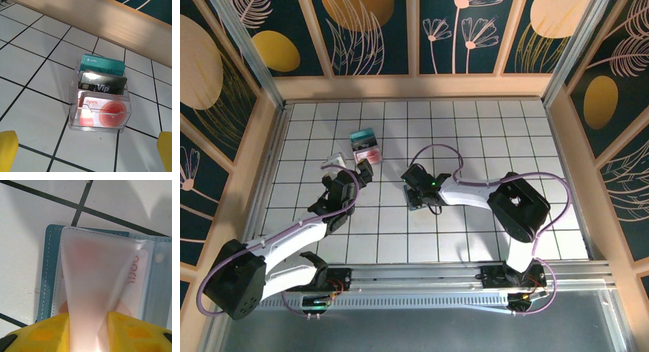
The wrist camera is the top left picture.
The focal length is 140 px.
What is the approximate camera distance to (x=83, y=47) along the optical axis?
0.422 m

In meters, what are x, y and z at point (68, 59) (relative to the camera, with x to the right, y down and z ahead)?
(-0.046, -0.070, 0.366)

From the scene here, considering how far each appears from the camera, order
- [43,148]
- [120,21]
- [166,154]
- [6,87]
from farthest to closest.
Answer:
[120,21]
[6,87]
[43,148]
[166,154]

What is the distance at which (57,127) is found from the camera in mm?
241

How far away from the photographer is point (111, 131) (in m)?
0.266

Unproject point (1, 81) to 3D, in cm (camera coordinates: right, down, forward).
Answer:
(-16.0, -0.9, 26.6)

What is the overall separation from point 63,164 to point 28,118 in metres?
0.094

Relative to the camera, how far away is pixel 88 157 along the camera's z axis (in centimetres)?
22.5

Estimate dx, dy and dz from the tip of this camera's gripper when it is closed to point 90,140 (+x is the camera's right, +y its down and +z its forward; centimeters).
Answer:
(0.7, 6.0, 15.0)

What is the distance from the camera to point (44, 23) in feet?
1.448

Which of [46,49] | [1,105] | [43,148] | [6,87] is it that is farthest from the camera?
[46,49]

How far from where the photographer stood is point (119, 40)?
0.514 m

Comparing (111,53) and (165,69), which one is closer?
(111,53)

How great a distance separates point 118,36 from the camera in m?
0.507

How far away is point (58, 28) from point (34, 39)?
10.4 centimetres

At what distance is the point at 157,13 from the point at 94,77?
0.339 metres

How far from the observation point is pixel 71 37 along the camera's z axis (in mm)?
434

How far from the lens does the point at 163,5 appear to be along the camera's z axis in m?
0.417

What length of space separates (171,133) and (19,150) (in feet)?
0.654

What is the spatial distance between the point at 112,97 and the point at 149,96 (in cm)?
17.0

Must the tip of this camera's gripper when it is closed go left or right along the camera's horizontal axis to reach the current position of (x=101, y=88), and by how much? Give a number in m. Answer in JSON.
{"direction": "right", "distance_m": 0.028}

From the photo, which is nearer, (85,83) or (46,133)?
(46,133)

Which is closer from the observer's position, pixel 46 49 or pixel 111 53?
pixel 46 49

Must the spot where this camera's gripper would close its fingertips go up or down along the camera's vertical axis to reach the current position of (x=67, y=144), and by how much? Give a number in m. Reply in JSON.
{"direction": "down", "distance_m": 0.061}

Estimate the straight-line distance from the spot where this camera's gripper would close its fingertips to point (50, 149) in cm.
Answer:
14.8

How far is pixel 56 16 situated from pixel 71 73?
0.946 feet

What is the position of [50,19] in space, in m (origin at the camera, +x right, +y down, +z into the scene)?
(-0.117, -0.218, 0.466)
